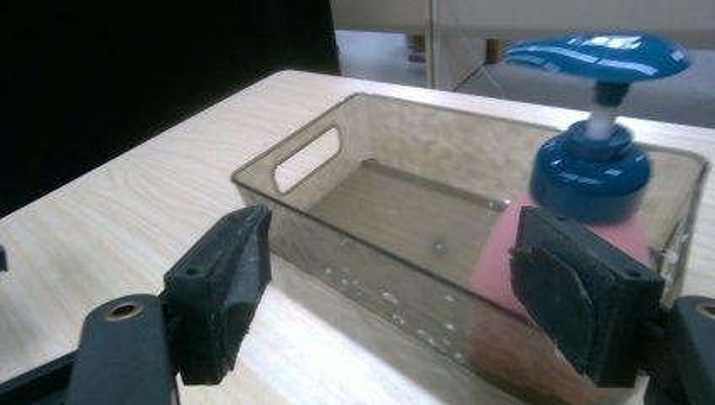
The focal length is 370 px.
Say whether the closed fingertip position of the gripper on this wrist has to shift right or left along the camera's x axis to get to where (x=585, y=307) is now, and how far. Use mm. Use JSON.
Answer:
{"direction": "right", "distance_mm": 35}

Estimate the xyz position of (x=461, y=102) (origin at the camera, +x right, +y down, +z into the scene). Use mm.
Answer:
(133, -128, 468)

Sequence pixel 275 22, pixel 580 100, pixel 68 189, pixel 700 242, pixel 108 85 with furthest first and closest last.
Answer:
pixel 580 100 → pixel 275 22 → pixel 108 85 → pixel 68 189 → pixel 700 242

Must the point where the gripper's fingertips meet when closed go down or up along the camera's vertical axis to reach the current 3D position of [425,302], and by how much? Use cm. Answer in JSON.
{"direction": "down", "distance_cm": 4.6}

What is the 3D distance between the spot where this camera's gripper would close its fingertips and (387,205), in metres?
0.22

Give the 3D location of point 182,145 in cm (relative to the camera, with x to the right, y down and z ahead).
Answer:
(-23.6, -7.6, 49.6)

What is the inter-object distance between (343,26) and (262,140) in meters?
1.69

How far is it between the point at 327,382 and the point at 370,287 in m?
0.06

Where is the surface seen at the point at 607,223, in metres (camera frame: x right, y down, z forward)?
(0.089, 0.008, 0.129)

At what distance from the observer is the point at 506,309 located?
5.99 inches

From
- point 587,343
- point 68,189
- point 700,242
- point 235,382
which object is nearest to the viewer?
point 587,343

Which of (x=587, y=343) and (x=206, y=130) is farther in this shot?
(x=206, y=130)

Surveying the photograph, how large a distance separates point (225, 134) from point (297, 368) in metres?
0.37

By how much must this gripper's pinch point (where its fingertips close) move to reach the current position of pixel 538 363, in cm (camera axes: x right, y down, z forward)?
(7.3, 6.6, 5.1)

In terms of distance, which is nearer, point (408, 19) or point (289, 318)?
point (289, 318)

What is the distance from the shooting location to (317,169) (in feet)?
1.12

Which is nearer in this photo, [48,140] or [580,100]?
[48,140]

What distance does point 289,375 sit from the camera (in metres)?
0.23

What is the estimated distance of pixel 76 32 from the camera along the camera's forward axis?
2.740 feet

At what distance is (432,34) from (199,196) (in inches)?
59.34

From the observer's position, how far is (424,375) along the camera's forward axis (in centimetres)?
21.4

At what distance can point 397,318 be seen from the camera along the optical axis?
9.03 inches

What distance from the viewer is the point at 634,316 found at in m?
0.07

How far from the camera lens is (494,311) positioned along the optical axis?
156mm

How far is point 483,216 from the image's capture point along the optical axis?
304 millimetres

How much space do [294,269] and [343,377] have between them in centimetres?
9.9

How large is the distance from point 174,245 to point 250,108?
0.28 meters
